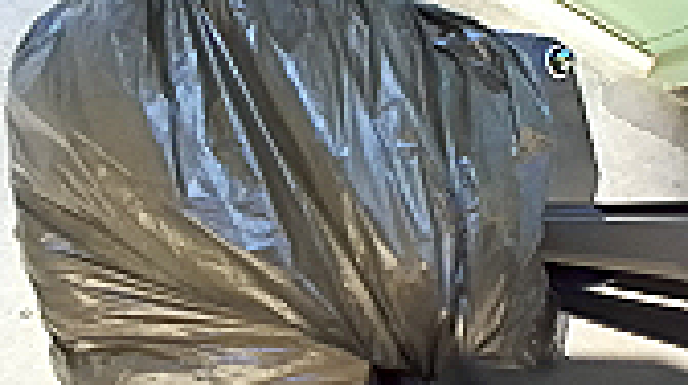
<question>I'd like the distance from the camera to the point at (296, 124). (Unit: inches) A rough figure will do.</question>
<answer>5 inches</answer>
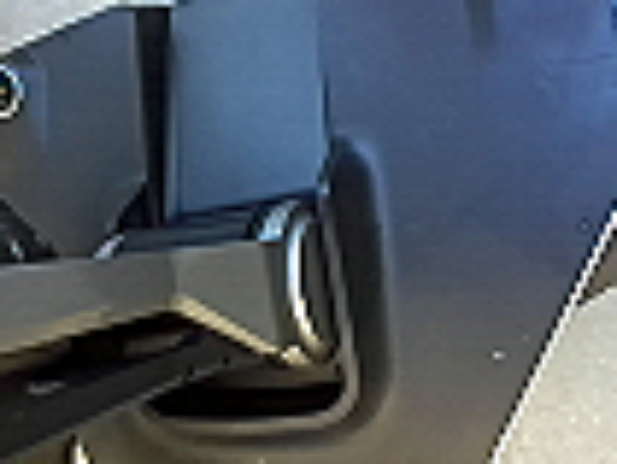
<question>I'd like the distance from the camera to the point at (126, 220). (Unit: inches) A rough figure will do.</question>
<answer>21 inches</answer>
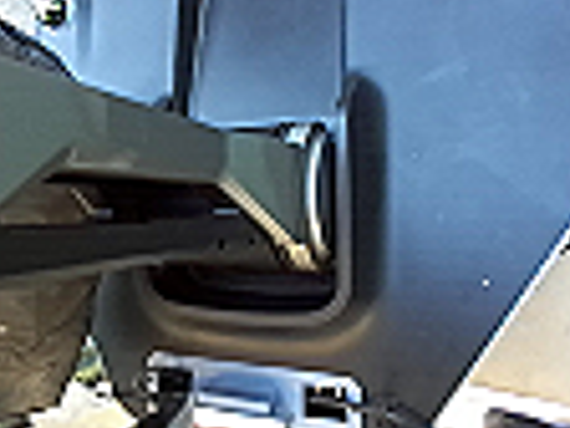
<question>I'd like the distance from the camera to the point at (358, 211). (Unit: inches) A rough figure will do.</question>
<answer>15 inches</answer>
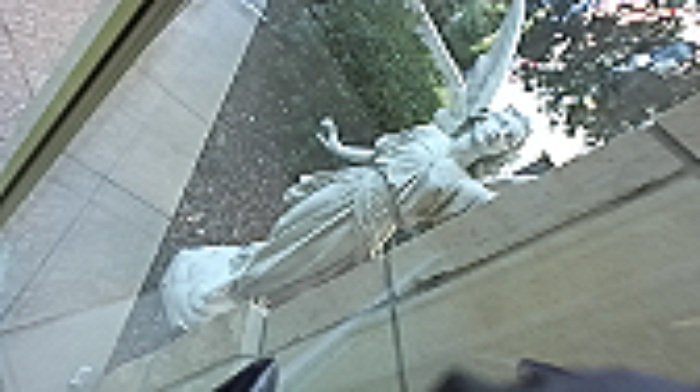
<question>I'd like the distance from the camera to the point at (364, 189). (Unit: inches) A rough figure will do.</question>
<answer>39 inches</answer>
